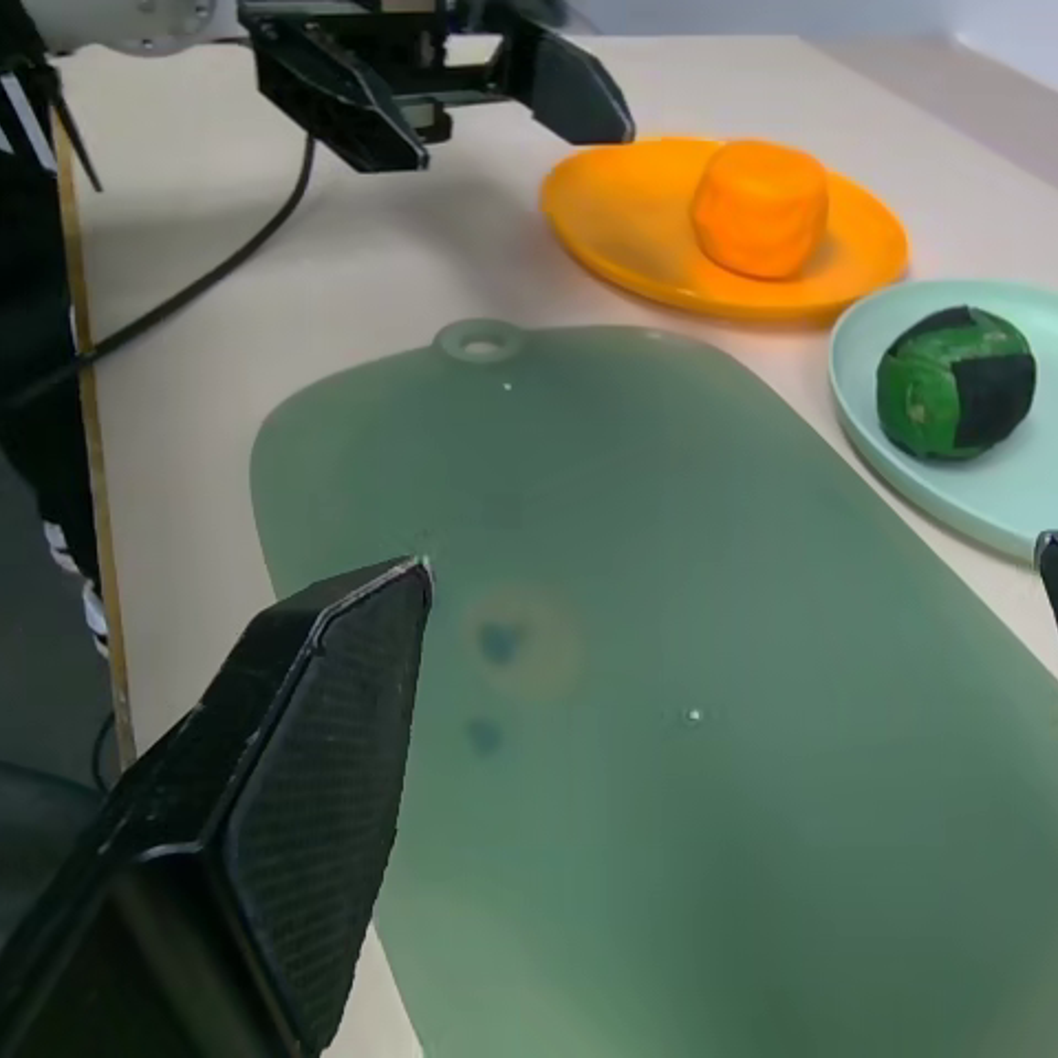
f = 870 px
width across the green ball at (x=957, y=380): 63mm
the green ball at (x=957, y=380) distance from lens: 331mm
